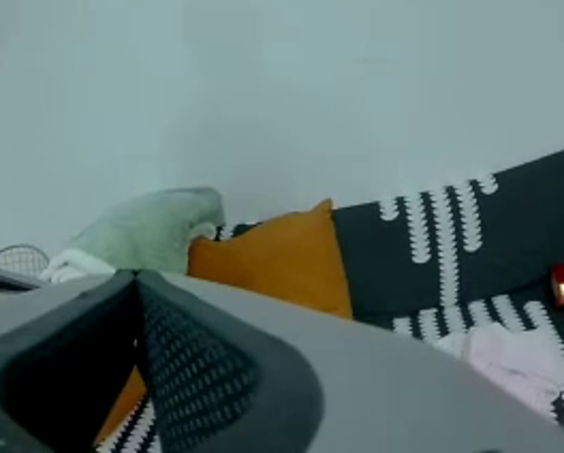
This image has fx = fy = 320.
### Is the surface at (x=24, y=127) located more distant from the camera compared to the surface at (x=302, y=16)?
Yep.

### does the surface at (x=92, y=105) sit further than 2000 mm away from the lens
Nope.

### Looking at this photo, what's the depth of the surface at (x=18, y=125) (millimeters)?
About 1005 mm.

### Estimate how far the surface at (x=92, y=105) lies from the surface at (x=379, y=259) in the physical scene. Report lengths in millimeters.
They're about 1008 mm apart.

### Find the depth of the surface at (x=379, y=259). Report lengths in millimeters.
It's roughly 965 mm from the lens.

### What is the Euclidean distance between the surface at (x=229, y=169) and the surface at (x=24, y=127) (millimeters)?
Approximately 908 mm.

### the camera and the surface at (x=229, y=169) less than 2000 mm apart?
Yep.

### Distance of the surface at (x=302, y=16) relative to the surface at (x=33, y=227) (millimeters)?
Approximately 1423 mm.

